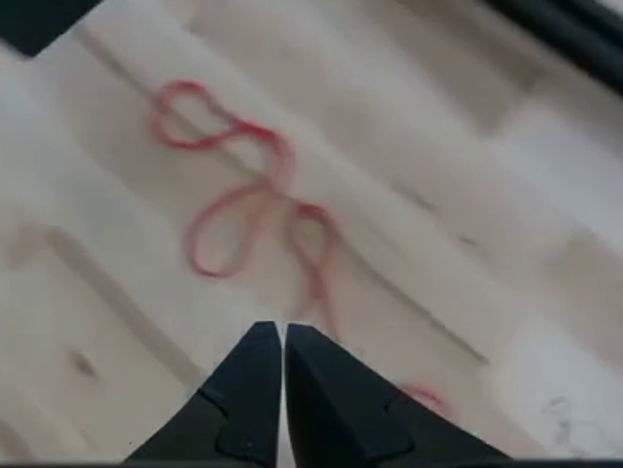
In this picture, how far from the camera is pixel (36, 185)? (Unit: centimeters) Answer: 31.1 cm.
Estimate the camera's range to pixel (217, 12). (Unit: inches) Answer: 12.0 in.
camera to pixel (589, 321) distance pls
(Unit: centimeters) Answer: 26.6 cm.
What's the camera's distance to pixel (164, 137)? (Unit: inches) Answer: 11.9 in.
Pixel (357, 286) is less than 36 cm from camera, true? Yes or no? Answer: Yes.
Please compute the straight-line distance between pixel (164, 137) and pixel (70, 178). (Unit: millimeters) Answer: 62 mm.
